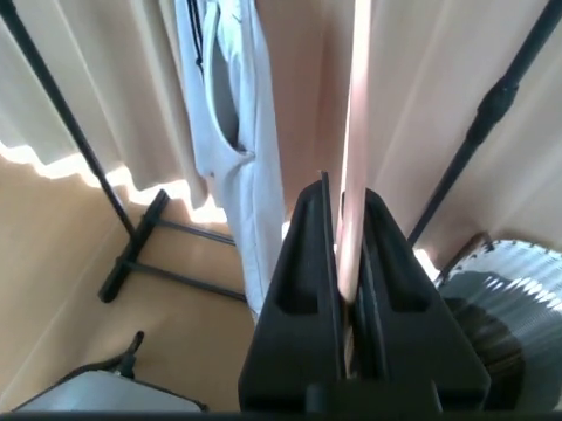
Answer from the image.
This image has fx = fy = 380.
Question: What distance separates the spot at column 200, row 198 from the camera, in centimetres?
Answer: It's 120.0 centimetres away.

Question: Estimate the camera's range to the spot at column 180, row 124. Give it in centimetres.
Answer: The depth is 95.0 centimetres.

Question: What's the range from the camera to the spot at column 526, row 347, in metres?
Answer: 0.916 metres or so.

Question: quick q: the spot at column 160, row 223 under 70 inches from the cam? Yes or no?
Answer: Yes

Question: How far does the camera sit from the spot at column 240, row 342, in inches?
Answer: The spot at column 240, row 342 sits about 40.8 inches away.

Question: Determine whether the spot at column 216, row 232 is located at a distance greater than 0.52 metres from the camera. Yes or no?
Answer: Yes

